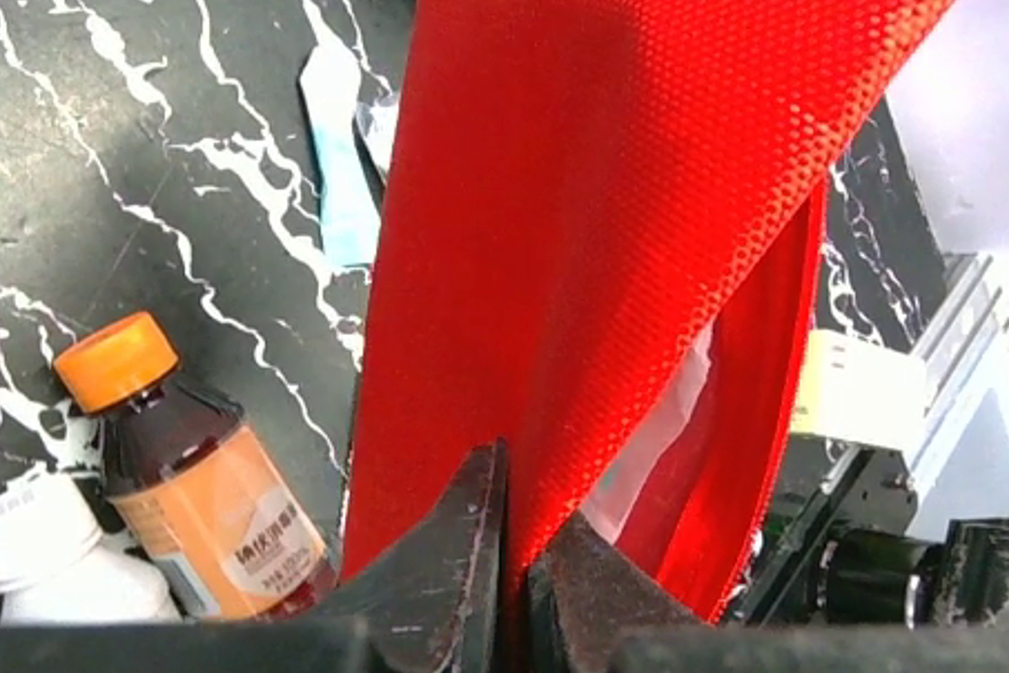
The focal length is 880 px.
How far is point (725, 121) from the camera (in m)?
0.087
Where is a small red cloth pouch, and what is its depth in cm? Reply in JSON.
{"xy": [642, 85], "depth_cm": 9.4}
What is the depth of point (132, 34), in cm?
26.5
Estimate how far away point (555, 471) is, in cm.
9.7
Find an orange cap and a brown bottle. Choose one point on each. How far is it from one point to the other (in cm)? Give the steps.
Orange cap: pixel (123, 357), depth ≈ 23.2 cm
Brown bottle: pixel (197, 486), depth ≈ 23.7 cm
Gap in the image plane ≈ 3.9 cm
Depth gap = 23.7 − 23.2 = 0.5 cm
Total distance = √(gap in the image plane² + depth gap²) = √(3.9² + 0.5²) = 3.9 cm
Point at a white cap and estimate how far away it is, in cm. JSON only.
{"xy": [34, 529], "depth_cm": 21.9}
